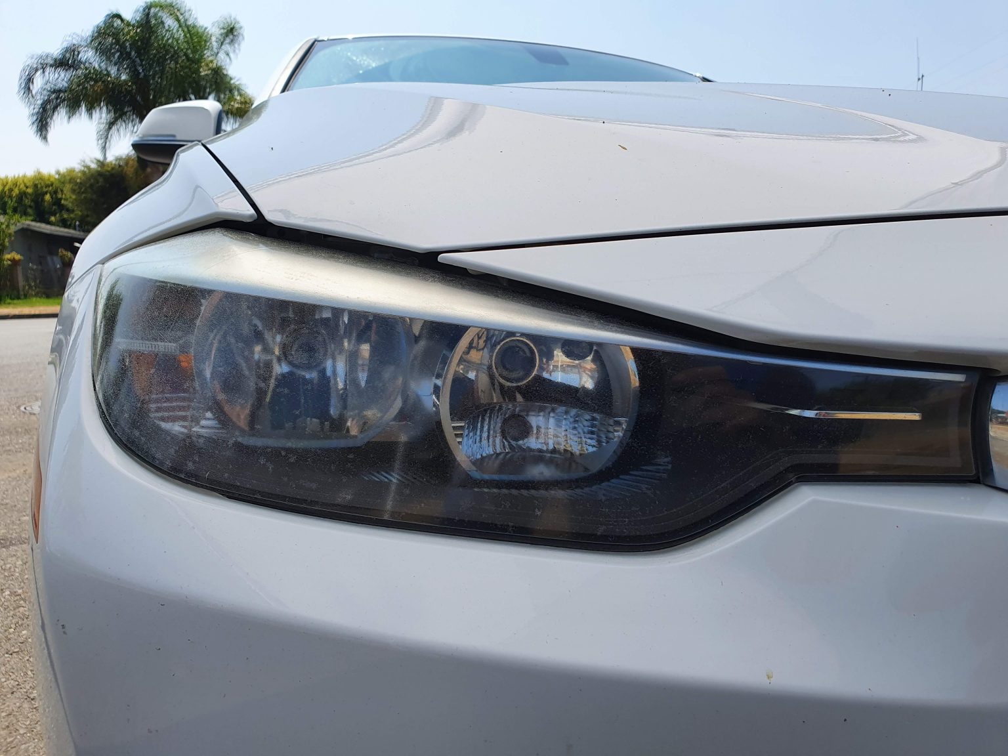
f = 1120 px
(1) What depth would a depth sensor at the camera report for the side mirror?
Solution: 2.32 m
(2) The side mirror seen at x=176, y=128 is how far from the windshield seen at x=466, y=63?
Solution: 0.75 m
